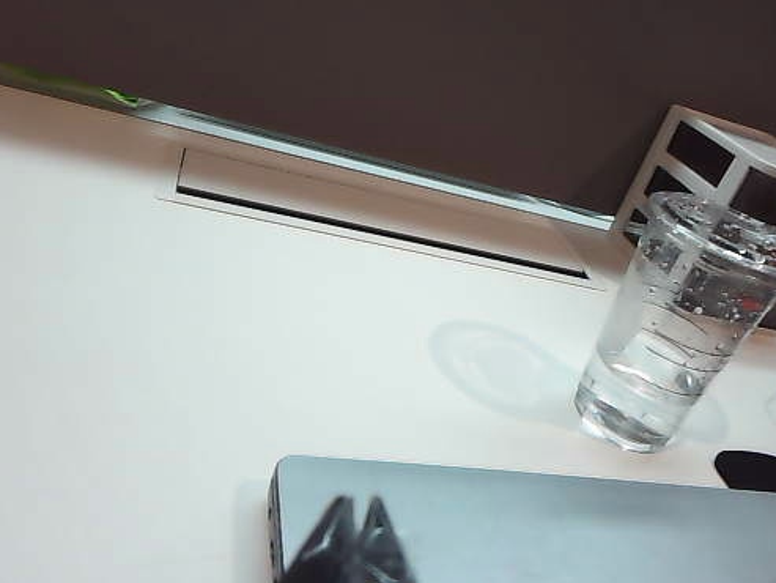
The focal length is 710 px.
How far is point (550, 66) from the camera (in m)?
0.688
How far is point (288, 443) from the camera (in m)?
0.348
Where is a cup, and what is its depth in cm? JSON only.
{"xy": [710, 267], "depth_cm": 38.3}
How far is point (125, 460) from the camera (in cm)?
30.7
